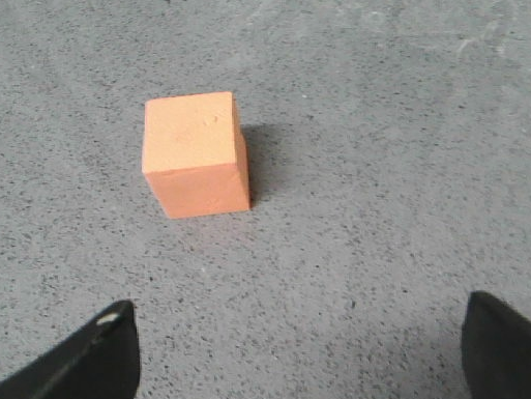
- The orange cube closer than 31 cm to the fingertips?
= yes
